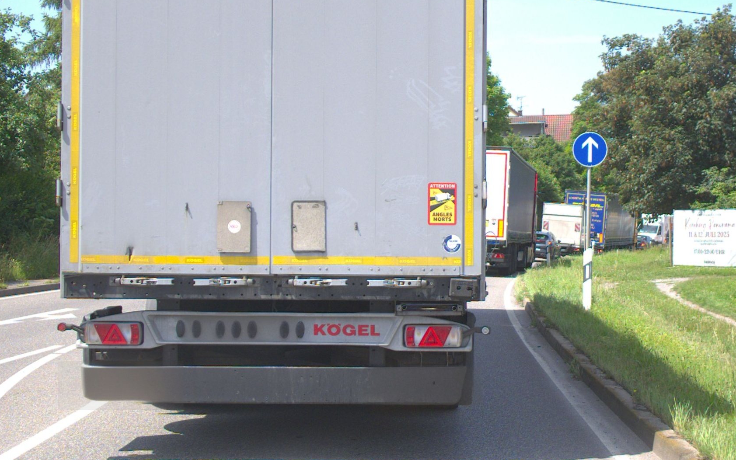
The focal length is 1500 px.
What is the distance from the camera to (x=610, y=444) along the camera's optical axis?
32.9 feet

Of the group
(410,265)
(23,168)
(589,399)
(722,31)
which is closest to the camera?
(410,265)

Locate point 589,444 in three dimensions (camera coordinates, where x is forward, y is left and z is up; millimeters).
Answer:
(10099, -1498, -1436)

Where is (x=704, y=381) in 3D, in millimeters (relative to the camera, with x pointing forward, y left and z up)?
(11898, -2678, -1193)

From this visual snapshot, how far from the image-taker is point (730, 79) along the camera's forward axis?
50.3 m

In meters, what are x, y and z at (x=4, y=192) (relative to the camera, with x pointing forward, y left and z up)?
(31.99, 7.75, 0.79)

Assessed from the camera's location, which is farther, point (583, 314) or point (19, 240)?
point (19, 240)

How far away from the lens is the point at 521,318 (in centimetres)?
2320

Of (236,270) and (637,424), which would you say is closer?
(236,270)

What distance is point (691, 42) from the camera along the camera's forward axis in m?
52.8

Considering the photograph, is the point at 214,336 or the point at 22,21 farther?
the point at 22,21

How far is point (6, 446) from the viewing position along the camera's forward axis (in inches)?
387

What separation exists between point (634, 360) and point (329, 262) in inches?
244

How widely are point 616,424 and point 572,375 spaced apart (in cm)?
354

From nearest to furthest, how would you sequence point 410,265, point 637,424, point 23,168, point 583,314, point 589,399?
point 410,265 < point 637,424 < point 589,399 < point 583,314 < point 23,168

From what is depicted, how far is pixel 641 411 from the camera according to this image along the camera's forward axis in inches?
430

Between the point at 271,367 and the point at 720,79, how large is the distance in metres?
43.4

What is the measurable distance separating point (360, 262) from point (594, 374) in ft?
18.8

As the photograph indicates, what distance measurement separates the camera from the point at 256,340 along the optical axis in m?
9.03

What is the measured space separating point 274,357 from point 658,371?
4.45m

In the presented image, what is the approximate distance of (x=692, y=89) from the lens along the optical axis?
50.5m

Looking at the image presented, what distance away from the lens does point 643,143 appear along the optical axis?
170 feet

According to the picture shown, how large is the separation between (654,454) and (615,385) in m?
2.99
